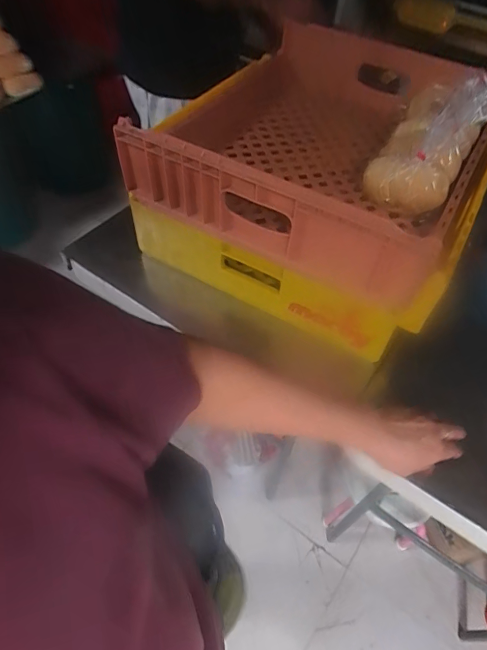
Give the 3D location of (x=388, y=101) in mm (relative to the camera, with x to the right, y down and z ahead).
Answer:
(359, -550, 1004)

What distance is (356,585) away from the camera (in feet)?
3.359

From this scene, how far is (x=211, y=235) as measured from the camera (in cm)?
61.0

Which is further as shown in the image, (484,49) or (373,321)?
(484,49)

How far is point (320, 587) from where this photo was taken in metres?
1.029

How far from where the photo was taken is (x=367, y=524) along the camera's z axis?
43.26 inches

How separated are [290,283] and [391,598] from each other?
92.9 centimetres

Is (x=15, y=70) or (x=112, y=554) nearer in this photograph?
(x=112, y=554)

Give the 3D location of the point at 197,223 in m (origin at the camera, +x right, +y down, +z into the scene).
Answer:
(-0.069, -0.153, 0.618)

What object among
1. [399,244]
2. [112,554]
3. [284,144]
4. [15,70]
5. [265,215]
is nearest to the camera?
[112,554]

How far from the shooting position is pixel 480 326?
3.782 ft

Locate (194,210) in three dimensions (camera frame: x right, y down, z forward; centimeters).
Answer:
(-7.4, -17.6, 62.8)

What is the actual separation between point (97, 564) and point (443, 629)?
1168 mm

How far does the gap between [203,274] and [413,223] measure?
358mm

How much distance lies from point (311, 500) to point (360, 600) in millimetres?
272

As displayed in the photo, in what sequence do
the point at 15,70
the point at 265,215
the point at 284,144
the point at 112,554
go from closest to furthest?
1. the point at 112,554
2. the point at 265,215
3. the point at 284,144
4. the point at 15,70

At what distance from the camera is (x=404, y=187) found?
0.594 metres

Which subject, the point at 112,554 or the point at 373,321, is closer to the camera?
the point at 112,554

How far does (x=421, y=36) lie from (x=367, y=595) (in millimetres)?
1428

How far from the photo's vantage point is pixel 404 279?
51.3 cm

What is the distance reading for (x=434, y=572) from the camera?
1.014 meters

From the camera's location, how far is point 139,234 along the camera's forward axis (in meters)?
0.725

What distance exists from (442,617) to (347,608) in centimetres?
23.8
